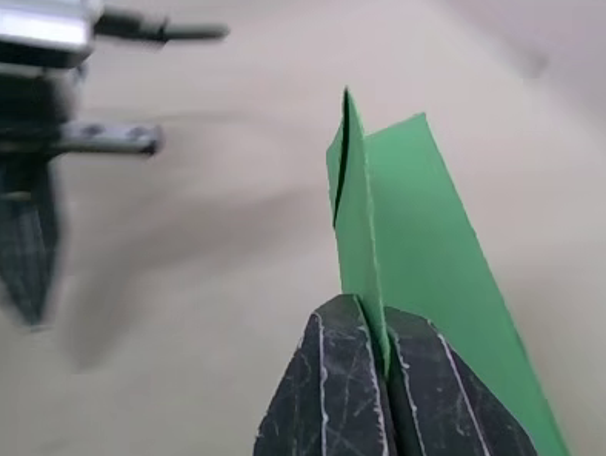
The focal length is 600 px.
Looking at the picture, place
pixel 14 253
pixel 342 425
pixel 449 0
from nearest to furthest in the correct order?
1. pixel 342 425
2. pixel 14 253
3. pixel 449 0

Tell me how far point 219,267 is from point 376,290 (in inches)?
7.62

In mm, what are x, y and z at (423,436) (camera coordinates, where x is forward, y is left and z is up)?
(61, -12, -21)

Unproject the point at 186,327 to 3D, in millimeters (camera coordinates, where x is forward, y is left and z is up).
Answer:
(247, 47, -40)

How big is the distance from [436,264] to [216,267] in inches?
5.72

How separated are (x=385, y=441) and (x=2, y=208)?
0.699ft

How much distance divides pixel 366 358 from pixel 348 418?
1.1cm

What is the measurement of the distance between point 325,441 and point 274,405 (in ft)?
0.039

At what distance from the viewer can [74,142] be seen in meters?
0.259

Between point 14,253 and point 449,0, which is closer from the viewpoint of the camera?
point 14,253

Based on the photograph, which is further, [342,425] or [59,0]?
[59,0]

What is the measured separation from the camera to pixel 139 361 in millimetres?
237

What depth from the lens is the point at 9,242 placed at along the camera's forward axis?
0.228 m

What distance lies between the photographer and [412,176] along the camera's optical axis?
0.542 feet

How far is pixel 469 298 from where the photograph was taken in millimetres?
138

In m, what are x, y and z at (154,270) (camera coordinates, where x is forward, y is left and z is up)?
(0.277, 0.067, -0.019)

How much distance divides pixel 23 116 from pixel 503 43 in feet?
0.968

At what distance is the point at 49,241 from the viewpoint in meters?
0.235

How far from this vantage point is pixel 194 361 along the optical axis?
232 millimetres

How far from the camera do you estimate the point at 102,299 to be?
268mm

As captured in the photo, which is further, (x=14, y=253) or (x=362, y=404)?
(x=14, y=253)

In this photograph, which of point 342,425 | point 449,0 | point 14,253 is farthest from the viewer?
point 449,0

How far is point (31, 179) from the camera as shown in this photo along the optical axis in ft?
0.806
